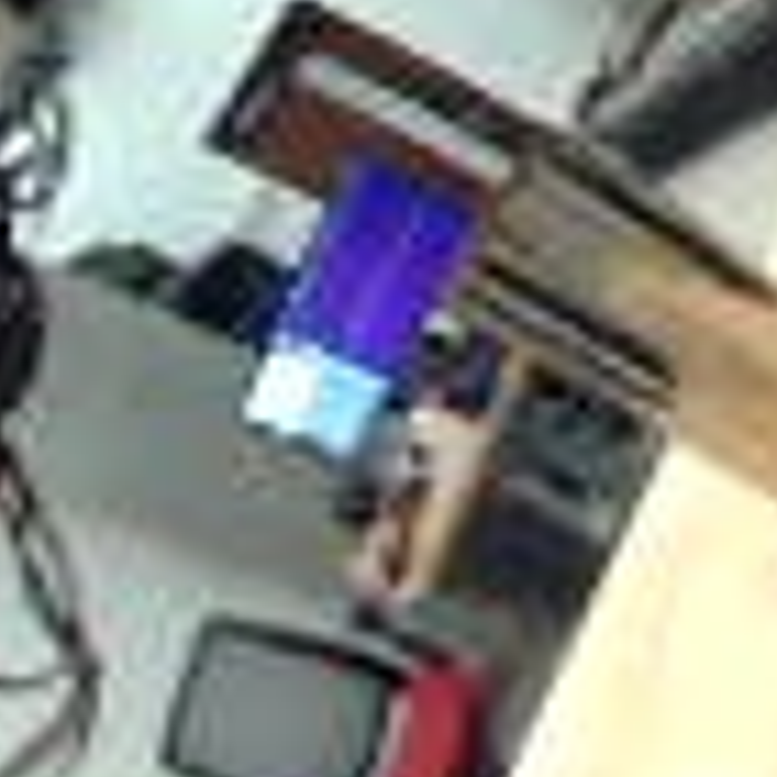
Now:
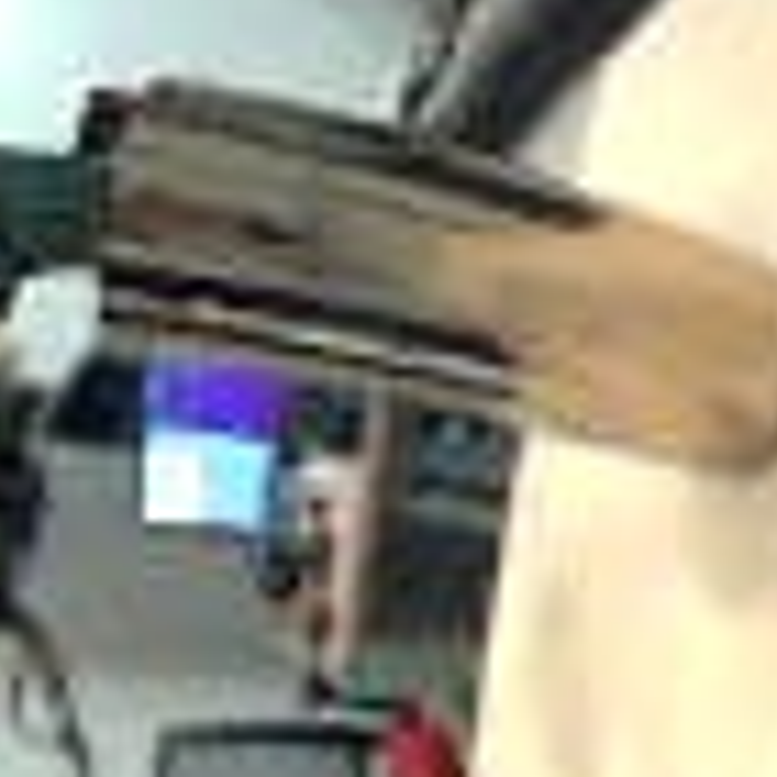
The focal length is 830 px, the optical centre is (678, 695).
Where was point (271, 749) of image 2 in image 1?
[303, 660]
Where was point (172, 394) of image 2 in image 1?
[307, 306]
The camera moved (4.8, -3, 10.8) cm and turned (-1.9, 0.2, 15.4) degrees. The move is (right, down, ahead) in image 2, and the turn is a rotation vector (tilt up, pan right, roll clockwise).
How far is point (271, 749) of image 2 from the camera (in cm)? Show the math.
In image 1: (303, 660)
Lens distortion: too large to triangulate
Depth by eye: about 195.2 cm
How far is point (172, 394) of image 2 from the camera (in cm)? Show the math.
In image 1: (307, 306)
Lens distortion: too large to triangulate
Depth by eye: about 168.7 cm
